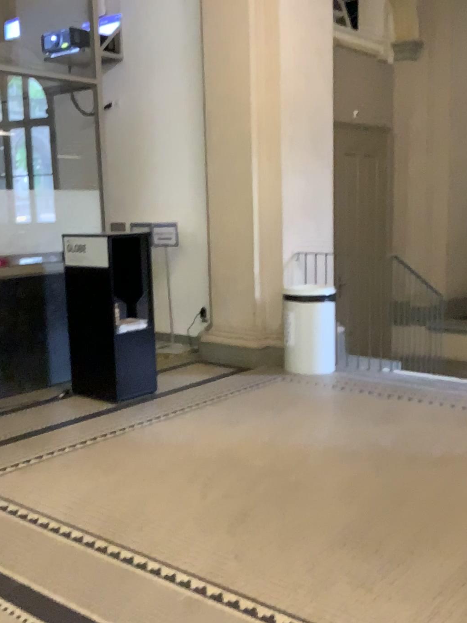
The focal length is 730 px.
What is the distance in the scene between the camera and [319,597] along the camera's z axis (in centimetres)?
265

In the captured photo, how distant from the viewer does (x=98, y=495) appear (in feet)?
12.0

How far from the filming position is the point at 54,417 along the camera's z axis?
4992 mm

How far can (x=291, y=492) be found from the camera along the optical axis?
363 centimetres

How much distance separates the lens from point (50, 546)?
3118 millimetres

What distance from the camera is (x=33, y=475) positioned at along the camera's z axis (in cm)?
394

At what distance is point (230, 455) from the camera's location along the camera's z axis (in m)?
4.19

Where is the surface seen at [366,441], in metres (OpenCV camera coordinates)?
(0.80, 0.78, 4.36)

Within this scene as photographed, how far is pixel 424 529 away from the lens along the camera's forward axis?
317cm

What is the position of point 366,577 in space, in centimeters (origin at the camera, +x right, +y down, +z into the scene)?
(51, 102, 278)

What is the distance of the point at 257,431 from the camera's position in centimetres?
459

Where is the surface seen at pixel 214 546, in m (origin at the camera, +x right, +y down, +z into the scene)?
(-0.08, 1.00, 3.09)
